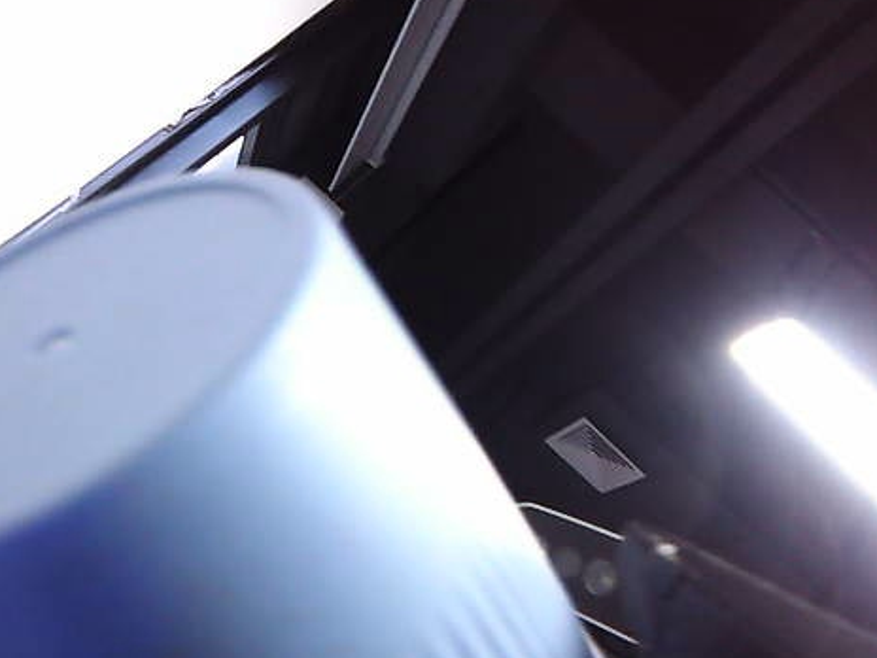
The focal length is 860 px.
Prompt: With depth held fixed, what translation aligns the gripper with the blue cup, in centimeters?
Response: 1.1 cm to the left, 3.5 cm up

